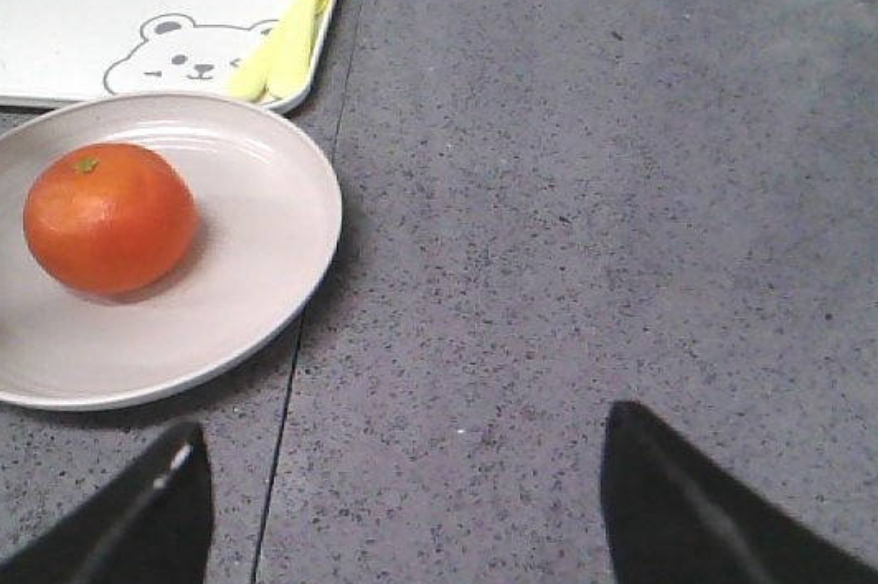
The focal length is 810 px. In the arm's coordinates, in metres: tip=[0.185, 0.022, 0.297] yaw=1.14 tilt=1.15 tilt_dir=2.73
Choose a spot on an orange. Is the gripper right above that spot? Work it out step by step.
Orange: pixel (109, 216)
Where the gripper would land: below the picture
Offset right in the picture ≈ -0.136 m
Offset up in the picture ≈ 0.200 m
Picture right, in the arm's axes = (cos(yaw), sin(yaw)) = (cos(1.14), sin(1.14)) = (0.418, 0.909)
Picture up, in the arm's axes = (-sin(yaw), cos(yaw)) = (-0.909, 0.418)
Move = offset right * picture right + offset up * picture up = -0.136 * (0.418, 0.909) + 0.200 * (-0.909, 0.418) = (-0.239, -0.040) m
Goal = tip + move = (0.185, 0.022) + (-0.239, -0.040) = (-0.054, -0.018) m
Length of the move = sqrt((-0.239)^2 + (-0.040)^2) = 0.242 m
Lined up (within 0.02 m)? 0.242 >= 0.02, so no
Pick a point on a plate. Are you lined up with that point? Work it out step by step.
Plate: pixel (258, 203)
Where the gripper would land: below the picture
Offset right in the picture ≈ -0.086 m
Offset up in the picture ≈ 0.253 m
Picture right, in the arm's axes = (cos(yaw), sin(yaw)) = (cos(1.14), sin(1.14)) = (0.418, 0.909)
Picture up, in the arm's axes = (-sin(yaw), cos(yaw)) = (-0.909, 0.418)
Move = offset right * picture right + offset up * picture up = -0.086 * (0.418, 0.909) + 0.253 * (-0.909, 0.418) = (-0.266, 0.028) m
Goal = tip + move = (0.185, 0.022) + (-0.266, 0.028) = (-0.081, 0.050) m
Length of the move = sqrt((-0.266)^2 + 0.028^2) = 0.267 m
Lined up (within 0.02 m)? 0.267 >= 0.02, so no
